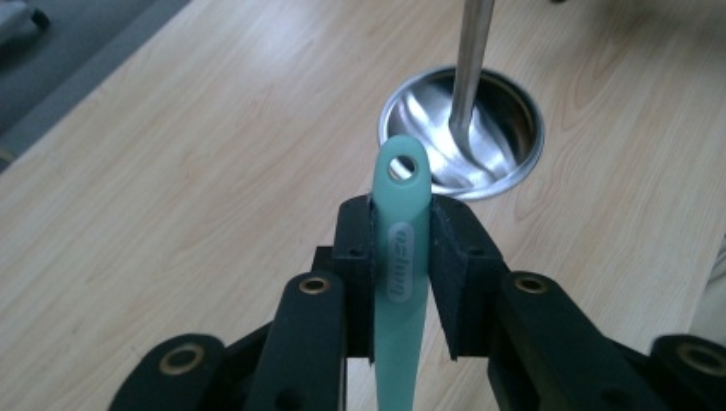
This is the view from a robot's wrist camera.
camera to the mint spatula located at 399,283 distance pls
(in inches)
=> 4.4 inches.
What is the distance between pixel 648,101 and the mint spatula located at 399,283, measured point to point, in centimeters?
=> 34.1 centimeters.
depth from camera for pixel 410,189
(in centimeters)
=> 9.9 centimeters.
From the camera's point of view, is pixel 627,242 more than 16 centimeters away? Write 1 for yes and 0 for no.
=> 1
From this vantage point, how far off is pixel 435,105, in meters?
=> 0.350 meters.
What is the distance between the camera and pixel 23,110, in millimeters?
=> 1291 millimeters.
